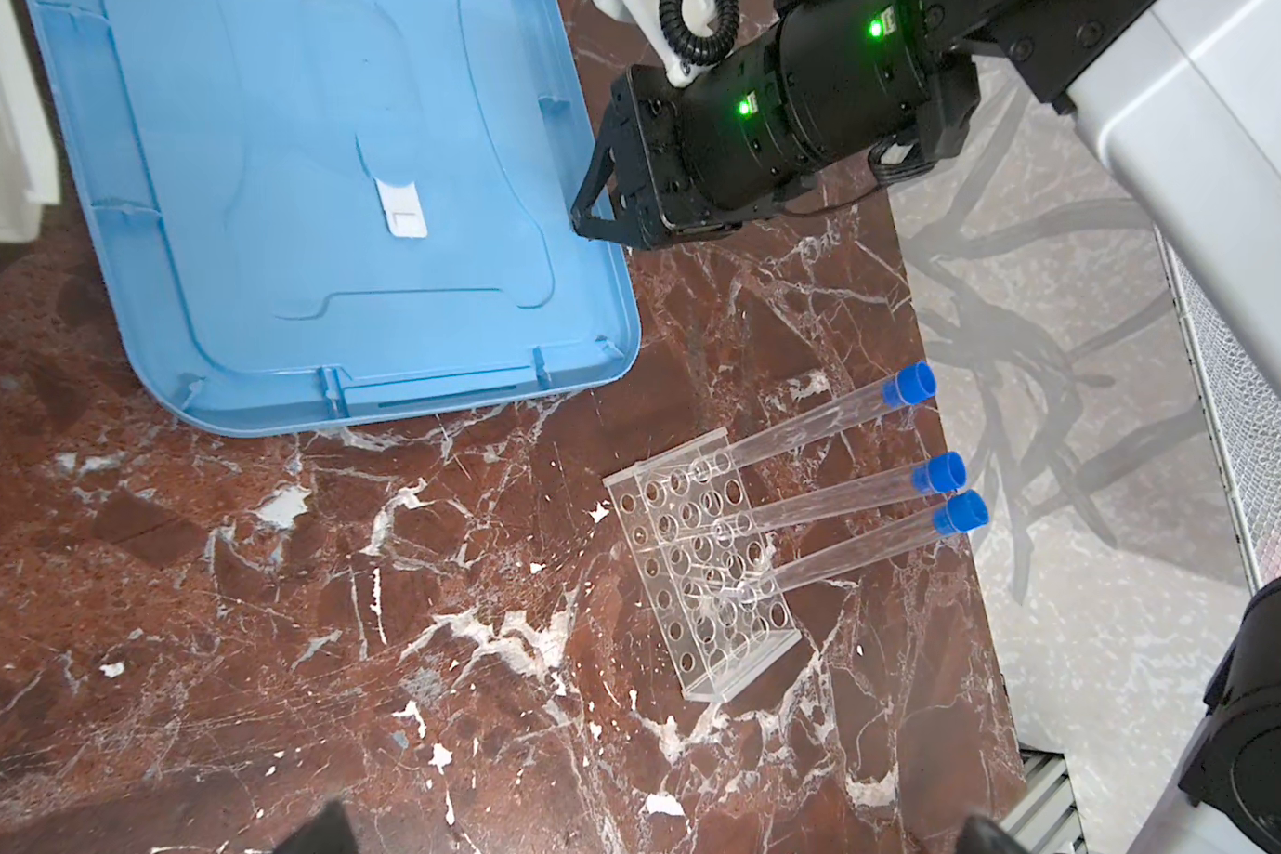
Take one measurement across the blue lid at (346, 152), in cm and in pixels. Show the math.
True span ≈ 26.2 cm
Endpoints: (87, 218), (580, 93)
Span in the image = √((580 - 87)² + (218 - 93)²) = 509 px
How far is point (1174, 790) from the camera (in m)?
0.245
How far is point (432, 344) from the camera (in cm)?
31.2
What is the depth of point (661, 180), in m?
0.281
